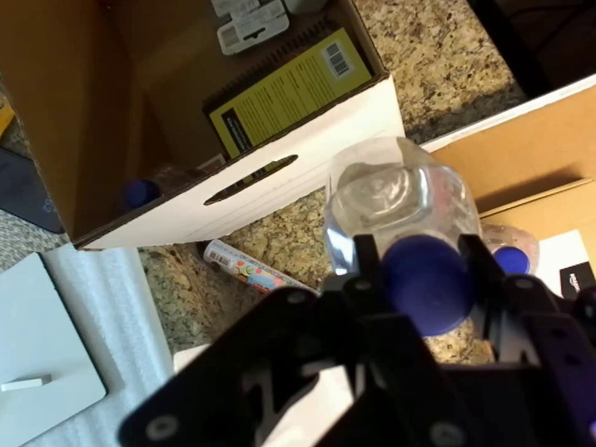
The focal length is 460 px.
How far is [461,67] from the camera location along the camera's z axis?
56.8cm

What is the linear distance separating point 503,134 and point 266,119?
302 mm

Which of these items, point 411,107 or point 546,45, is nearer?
point 411,107

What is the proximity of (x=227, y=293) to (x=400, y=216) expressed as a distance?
1.648 ft

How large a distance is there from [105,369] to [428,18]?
23.46 inches

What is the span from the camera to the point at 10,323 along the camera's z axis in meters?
0.608

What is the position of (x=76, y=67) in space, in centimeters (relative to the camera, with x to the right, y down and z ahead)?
(-26.1, -18.6, 56.7)

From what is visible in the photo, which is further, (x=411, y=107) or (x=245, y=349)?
(x=411, y=107)

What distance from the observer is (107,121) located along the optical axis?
0.573 meters

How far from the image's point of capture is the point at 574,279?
50.9 centimetres

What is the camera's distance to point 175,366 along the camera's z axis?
554 mm

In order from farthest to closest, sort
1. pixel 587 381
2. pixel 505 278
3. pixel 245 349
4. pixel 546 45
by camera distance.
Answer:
1. pixel 546 45
2. pixel 505 278
3. pixel 245 349
4. pixel 587 381

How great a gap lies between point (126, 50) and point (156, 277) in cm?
35.9

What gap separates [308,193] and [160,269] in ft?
0.698

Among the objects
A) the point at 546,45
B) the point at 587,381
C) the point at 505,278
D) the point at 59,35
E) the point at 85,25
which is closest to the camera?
the point at 587,381

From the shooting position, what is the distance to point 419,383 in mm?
80

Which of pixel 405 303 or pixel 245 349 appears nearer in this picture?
pixel 245 349

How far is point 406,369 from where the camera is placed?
0.280 feet

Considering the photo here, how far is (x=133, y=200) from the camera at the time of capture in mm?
471

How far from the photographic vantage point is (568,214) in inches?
20.07

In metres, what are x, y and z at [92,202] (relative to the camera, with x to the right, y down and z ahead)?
(-0.201, -0.021, 0.470)

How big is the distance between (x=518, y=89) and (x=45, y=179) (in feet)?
1.741

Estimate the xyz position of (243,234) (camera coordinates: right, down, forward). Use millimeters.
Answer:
(-77, 15, 656)
